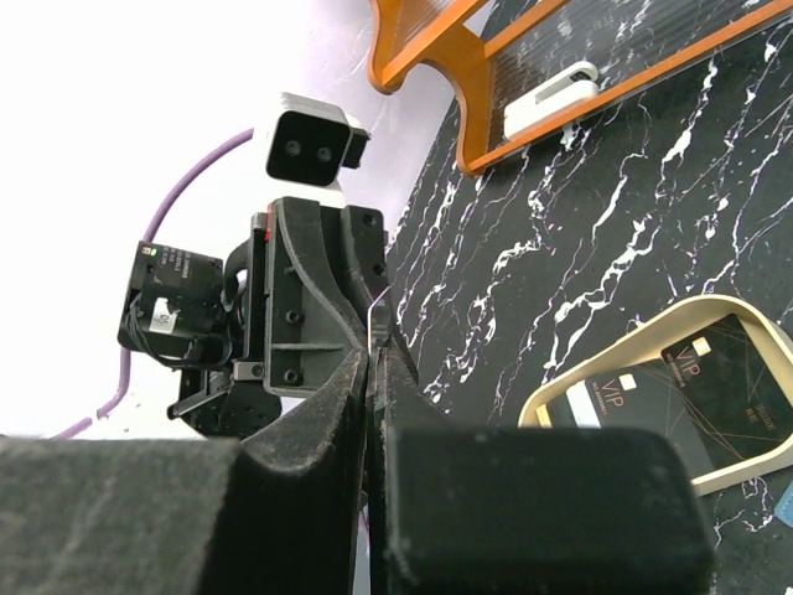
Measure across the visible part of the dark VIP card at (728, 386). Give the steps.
Real size ≈ 8.1 cm
Edge pixels: (700, 331), (762, 454)
Size in pixels = sqrt((762 - 700)^2 + (454 - 331)^2) = 138 px
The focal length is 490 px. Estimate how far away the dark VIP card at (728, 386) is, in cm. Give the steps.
Distance = focal length * real size / size in pixels = 490 * 8.1 / 138 = 28.8 cm
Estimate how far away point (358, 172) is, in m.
0.700
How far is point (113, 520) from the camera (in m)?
0.030
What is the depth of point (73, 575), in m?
0.028
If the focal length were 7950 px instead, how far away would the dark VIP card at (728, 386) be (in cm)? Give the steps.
Distance = focal length * real size / size in pixels = 7950 * 8.1 / 138 = 466.6 cm
